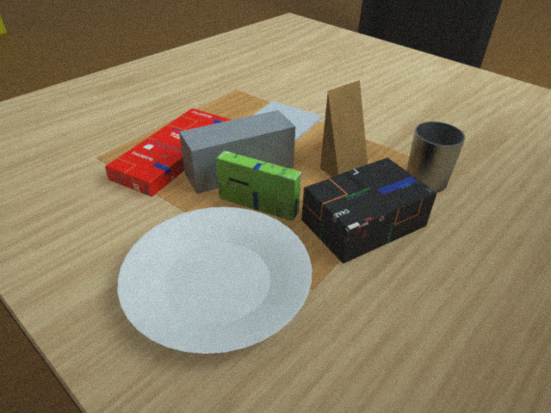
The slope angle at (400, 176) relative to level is 0 degrees.
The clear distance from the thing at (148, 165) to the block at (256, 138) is 0.3 centimetres.
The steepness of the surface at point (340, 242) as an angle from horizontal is 90 degrees.
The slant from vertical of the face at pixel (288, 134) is 0 degrees.
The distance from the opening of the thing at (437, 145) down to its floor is 5.6 centimetres.
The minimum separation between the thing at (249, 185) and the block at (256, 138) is 0.8 centimetres.
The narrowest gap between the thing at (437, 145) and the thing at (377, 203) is 3.3 centimetres.
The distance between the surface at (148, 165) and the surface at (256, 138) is 12.5 centimetres.
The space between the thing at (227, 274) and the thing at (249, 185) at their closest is 2.2 centimetres.
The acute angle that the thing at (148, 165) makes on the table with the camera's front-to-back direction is 28 degrees.
